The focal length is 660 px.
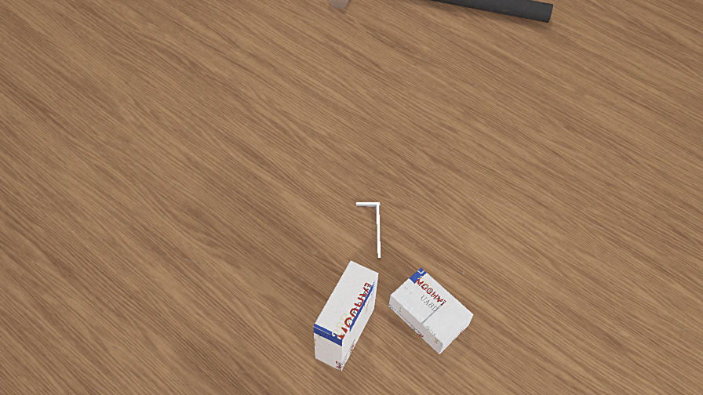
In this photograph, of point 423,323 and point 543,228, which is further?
point 543,228

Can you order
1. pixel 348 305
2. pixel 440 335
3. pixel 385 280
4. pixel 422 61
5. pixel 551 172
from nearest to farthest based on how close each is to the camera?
1. pixel 348 305
2. pixel 440 335
3. pixel 385 280
4. pixel 551 172
5. pixel 422 61

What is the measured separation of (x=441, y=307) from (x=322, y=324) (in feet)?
0.428

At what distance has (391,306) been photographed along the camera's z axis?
2.161ft

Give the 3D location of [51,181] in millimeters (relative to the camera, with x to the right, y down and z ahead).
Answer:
(-337, -18, 740)

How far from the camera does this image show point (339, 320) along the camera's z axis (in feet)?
1.866

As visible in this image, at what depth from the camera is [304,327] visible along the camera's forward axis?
65.1 centimetres

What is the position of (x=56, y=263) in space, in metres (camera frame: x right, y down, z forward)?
(-0.307, 0.069, 0.684)

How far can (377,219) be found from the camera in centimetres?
71.7

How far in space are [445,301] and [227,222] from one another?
0.821 ft

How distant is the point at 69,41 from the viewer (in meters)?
0.860

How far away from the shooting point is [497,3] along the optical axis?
88.9 cm

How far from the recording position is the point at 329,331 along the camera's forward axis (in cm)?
56.3

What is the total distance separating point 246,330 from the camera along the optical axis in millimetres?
648

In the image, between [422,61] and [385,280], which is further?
[422,61]

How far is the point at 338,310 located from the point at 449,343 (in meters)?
0.136

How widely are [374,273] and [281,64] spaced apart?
365 mm
